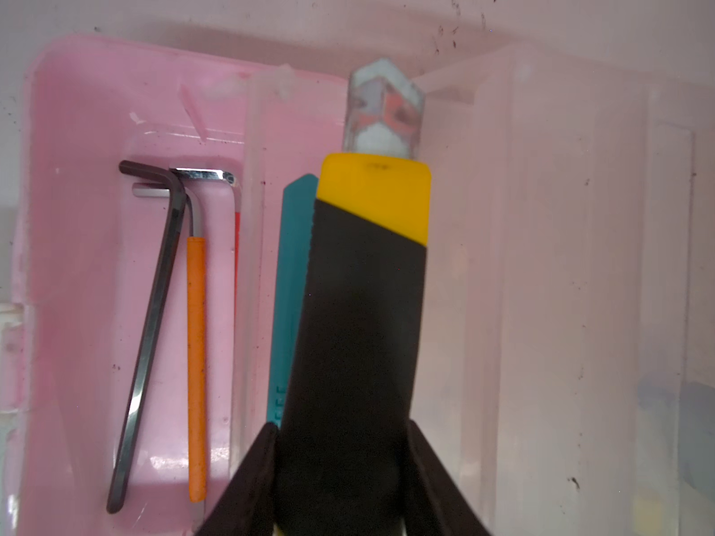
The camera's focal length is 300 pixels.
Between the spot at (111, 305) and the spot at (671, 340), the one lying at greater depth is the spot at (671, 340).
The spot at (20, 349) lies at a distance from the spot at (139, 489) of about 13 centimeters.
From the look of it, the spot at (139, 489) is 18 centimeters from the camera.
